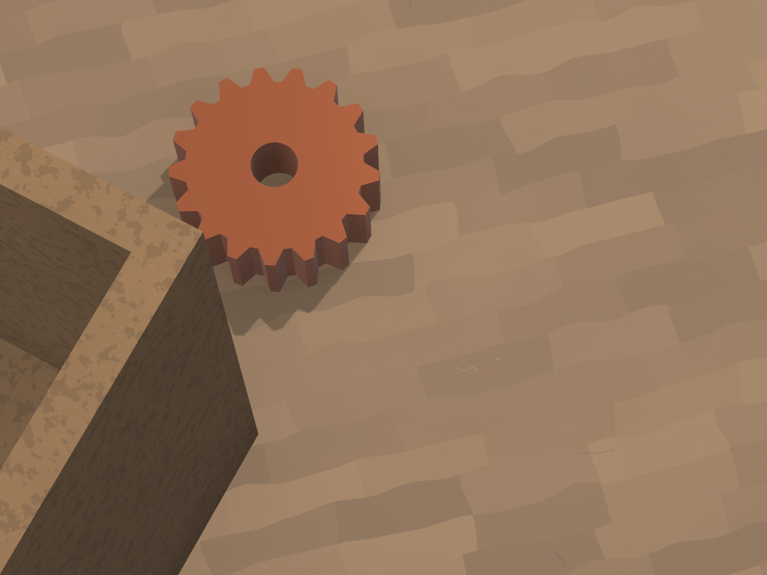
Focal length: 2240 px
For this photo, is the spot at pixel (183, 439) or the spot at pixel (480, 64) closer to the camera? spot at pixel (183, 439)
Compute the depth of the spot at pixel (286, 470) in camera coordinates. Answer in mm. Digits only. 600
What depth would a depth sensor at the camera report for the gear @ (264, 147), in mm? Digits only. 604
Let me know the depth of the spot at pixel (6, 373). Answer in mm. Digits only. 606
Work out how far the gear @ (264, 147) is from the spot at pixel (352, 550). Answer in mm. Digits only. 110
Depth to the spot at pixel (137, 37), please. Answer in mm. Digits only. 638
